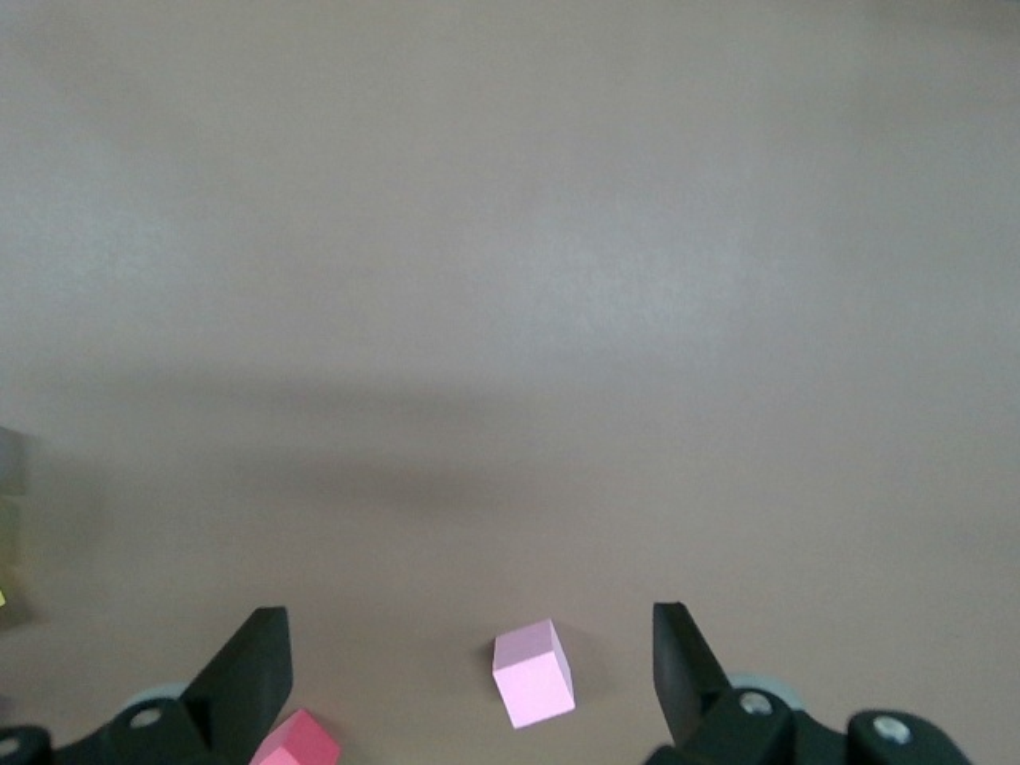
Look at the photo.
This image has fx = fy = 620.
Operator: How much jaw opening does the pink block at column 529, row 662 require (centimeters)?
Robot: 6.7cm.
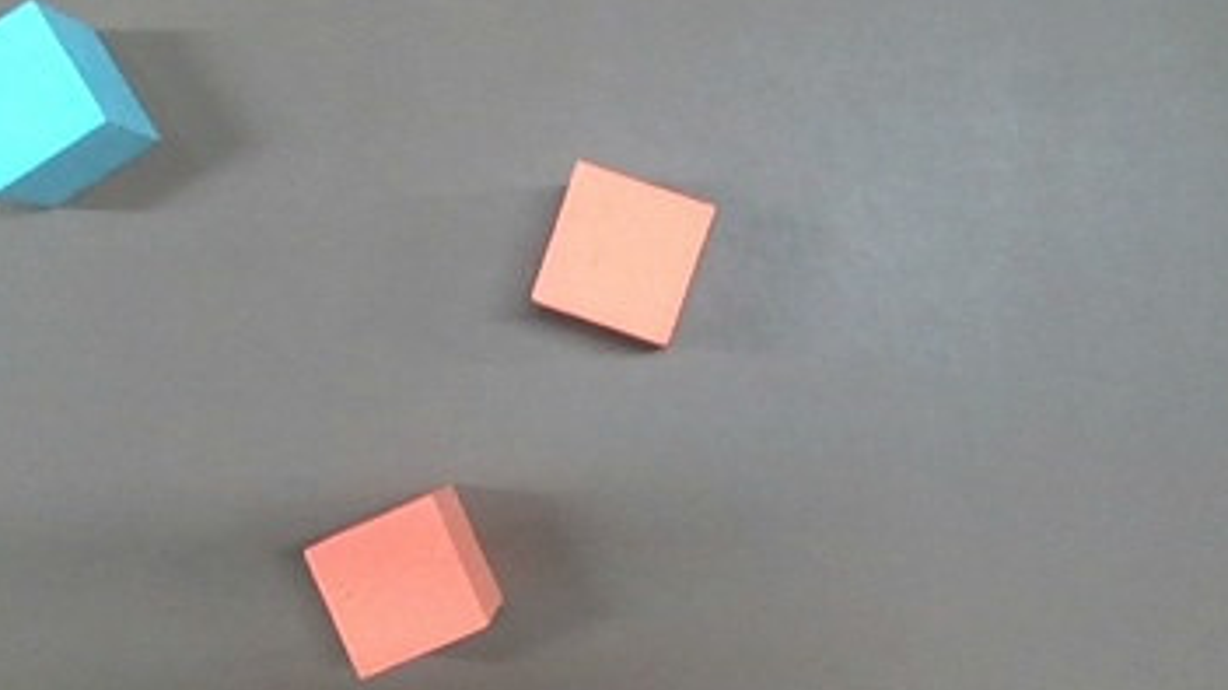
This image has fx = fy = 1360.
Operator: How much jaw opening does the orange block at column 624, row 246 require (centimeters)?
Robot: 5.9cm.
